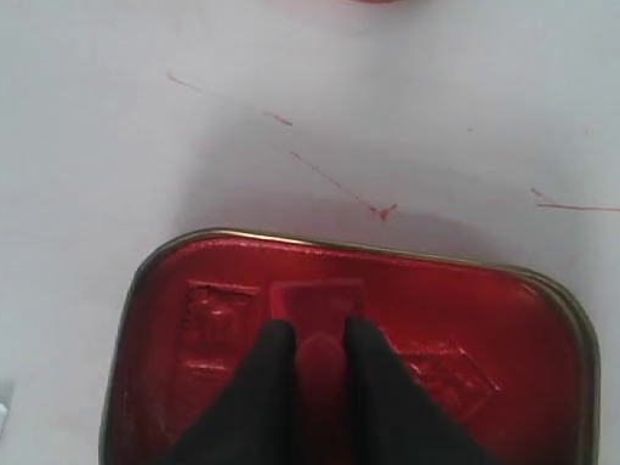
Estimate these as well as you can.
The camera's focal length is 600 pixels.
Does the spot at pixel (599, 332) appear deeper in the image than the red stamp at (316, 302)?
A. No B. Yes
B. Yes
